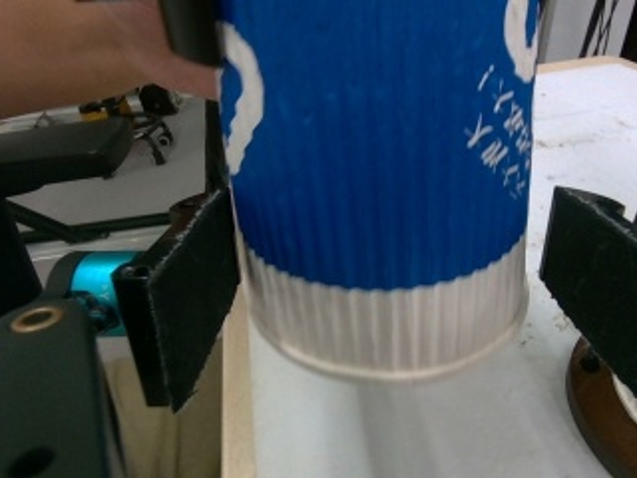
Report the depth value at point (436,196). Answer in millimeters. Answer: approximately 84 millimeters
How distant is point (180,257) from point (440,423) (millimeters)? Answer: approximately 161 millimeters
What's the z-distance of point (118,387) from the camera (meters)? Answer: approximately 0.347 meters
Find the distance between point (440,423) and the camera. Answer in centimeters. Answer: approximately 19.3 centimeters
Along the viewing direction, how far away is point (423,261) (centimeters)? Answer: approximately 8.9 centimeters
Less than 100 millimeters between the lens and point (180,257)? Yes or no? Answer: yes
